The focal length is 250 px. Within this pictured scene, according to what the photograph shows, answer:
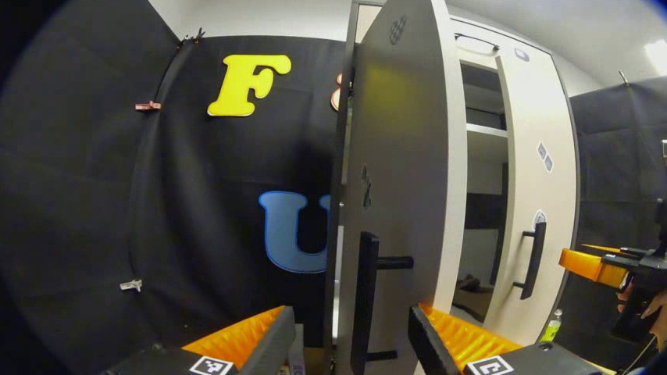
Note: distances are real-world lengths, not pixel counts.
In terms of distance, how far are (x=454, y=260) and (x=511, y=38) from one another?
2.532 ft

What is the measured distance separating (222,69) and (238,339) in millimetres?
1163

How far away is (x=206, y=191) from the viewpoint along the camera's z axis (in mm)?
862

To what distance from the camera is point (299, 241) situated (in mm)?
913

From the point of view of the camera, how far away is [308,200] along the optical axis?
932 mm

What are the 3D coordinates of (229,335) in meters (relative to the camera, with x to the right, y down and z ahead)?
(-0.055, 0.083, 0.097)

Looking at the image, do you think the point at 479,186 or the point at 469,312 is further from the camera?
the point at 479,186

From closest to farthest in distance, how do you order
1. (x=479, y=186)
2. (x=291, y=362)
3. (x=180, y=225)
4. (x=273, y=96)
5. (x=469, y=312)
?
(x=291, y=362) → (x=469, y=312) → (x=479, y=186) → (x=180, y=225) → (x=273, y=96)

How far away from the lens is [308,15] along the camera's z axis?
3.433ft

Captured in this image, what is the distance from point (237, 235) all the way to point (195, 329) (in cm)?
51.8

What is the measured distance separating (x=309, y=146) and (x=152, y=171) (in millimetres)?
649

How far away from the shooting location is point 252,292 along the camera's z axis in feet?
2.82

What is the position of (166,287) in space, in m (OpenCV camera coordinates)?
(-0.672, 0.436, 0.755)

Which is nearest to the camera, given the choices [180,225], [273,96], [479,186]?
[479,186]

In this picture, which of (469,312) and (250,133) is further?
(250,133)

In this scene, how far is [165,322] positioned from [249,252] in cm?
54.9

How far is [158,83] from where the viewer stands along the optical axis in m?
0.81

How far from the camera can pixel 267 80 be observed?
0.96 m

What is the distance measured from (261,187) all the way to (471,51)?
0.84 meters

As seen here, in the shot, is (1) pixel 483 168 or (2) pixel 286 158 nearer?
(1) pixel 483 168

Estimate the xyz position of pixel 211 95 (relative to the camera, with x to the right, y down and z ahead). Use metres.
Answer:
(-0.520, -0.435, 0.898)

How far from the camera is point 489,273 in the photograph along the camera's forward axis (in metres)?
0.66

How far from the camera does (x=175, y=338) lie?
71.2cm
